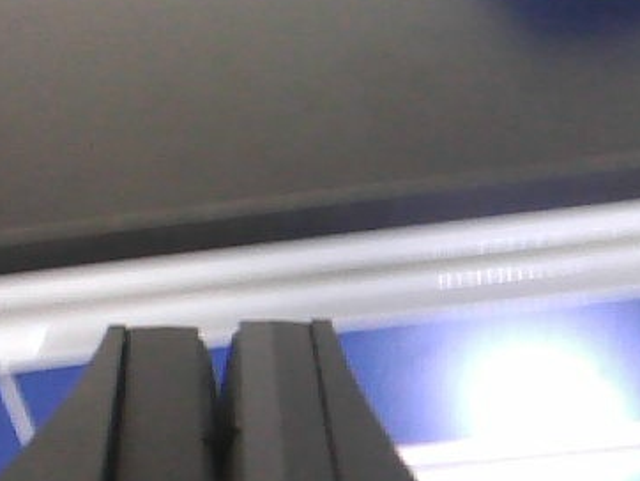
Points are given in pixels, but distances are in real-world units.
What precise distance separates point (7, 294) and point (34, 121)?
0.284ft

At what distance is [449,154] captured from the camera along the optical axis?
359 mm

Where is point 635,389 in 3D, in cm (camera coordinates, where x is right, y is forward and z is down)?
(16.4, 49.2, 7.7)

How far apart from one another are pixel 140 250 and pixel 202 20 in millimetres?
172

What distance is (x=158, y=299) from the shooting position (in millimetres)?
400

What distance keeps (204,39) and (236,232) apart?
14.7 cm

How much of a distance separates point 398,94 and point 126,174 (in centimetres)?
12.7

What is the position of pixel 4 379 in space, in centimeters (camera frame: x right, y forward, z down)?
(-15.8, 43.2, 7.0)

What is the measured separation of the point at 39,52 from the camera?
0.453m

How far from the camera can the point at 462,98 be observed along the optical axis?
15.36 inches

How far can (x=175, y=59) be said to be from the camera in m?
0.436

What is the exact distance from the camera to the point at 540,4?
44.9 cm

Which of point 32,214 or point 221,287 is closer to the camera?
point 32,214

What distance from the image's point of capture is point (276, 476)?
8.6cm

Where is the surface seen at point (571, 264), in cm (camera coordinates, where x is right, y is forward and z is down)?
(11.3, 41.6, 1.0)

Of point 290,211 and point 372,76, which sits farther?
point 372,76

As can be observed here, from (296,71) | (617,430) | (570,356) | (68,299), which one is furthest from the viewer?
(617,430)

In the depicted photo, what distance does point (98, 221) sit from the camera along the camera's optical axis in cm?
34.2

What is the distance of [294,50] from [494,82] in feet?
0.327

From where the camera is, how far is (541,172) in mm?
349

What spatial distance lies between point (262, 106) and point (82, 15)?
0.515 ft

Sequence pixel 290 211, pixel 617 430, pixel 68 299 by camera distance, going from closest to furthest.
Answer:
pixel 290 211
pixel 68 299
pixel 617 430

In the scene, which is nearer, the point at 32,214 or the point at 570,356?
the point at 32,214
